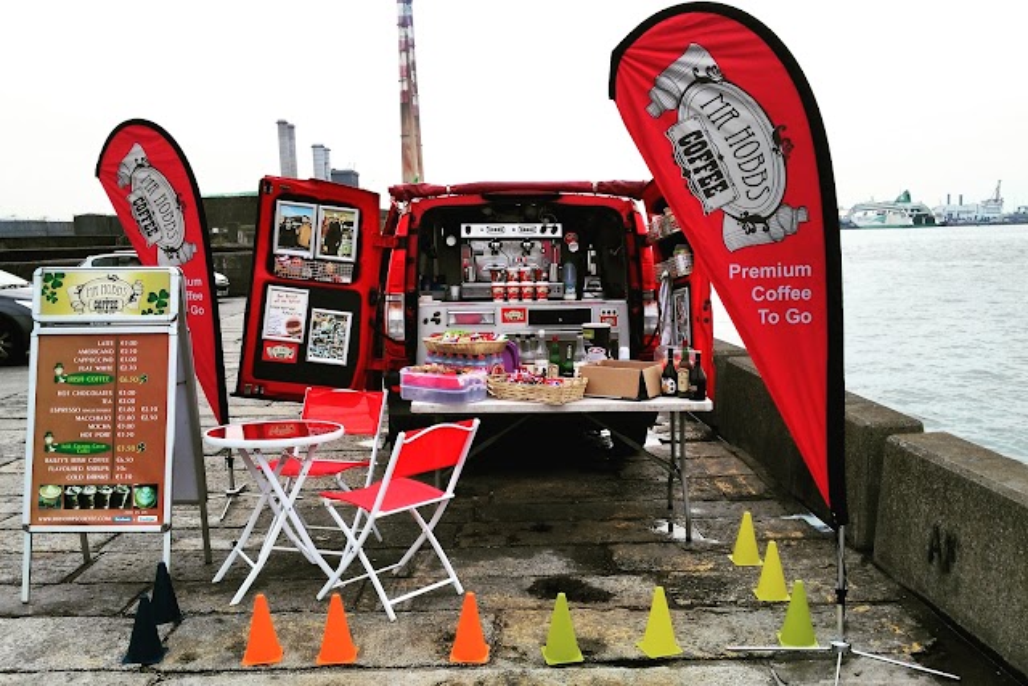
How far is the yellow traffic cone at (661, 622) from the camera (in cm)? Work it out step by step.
Edge pixels: (656, 586), (676, 656)
Actual size ≈ 30.0 cm
Apparent size = √((676 − 656)² + (656 − 586)²) = 73 px
Focal length ≈ 890 px
Distance = focal length × actual size ÷ apparent size = 890 × 30.0 ÷ 73 = 365.8 cm
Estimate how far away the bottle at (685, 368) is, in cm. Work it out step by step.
Edge pixels: (686, 341), (682, 397)
Actual size ≈ 31.2 cm
Apparent size = √((686 − 682)² + (397 − 341)²) = 56 px
Distance = focal length × actual size ÷ apparent size = 890 × 31.2 ÷ 56 = 495.9 cm
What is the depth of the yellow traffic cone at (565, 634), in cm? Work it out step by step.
Edge pixels: (558, 593), (577, 663)
Actual size ≈ 29.3 cm
Apparent size = √((577 − 558)² + (663 − 593)²) = 73 px
Distance = focal length × actual size ÷ apparent size = 890 × 29.3 ÷ 73 = 357.2 cm
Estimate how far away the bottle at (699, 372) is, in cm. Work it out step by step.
Edge pixels: (698, 351), (698, 400)
Actual size ≈ 27.3 cm
Apparent size = 400 − 351 = 49 px
Distance = focal length × actual size ÷ apparent size = 890 × 27.3 ÷ 49 = 495.9 cm
